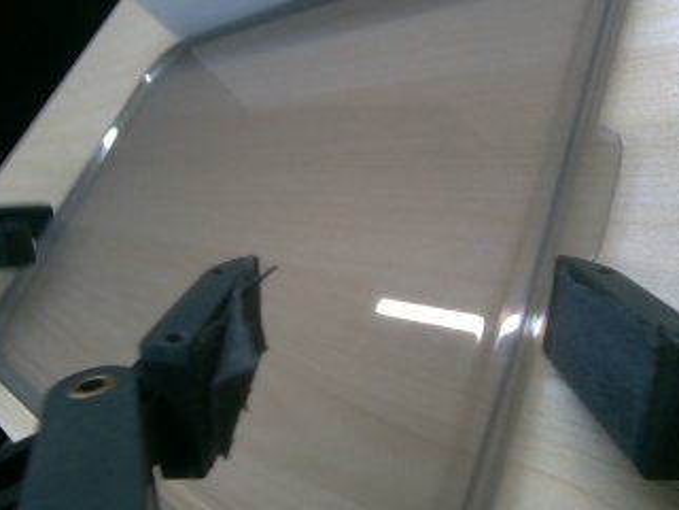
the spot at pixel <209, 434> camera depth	0.074 m
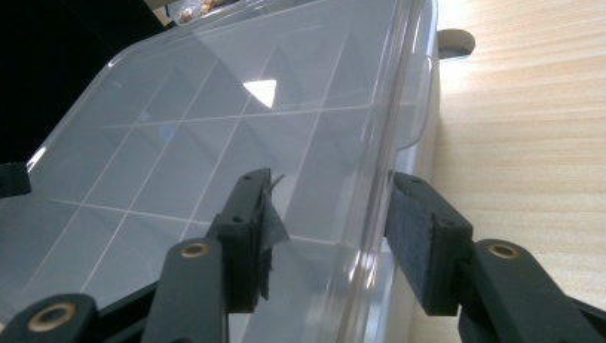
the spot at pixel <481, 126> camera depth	0.219 m
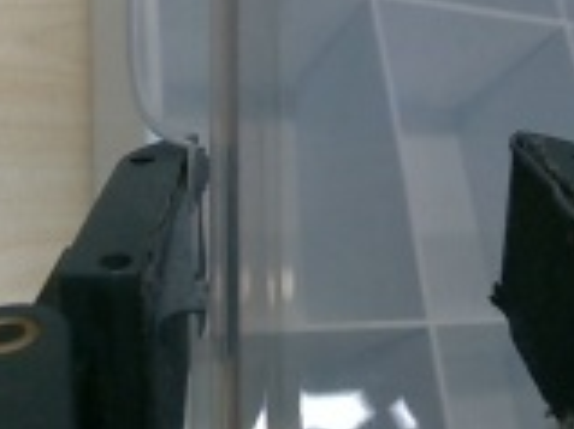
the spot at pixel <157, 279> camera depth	0.079 m
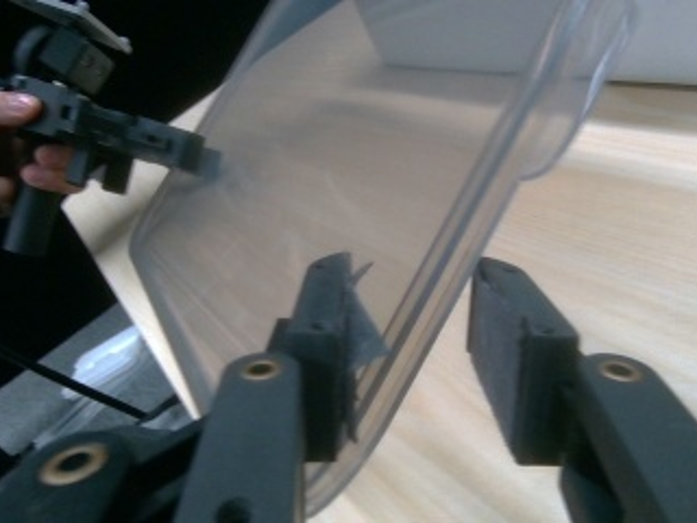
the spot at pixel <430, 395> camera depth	0.168 m
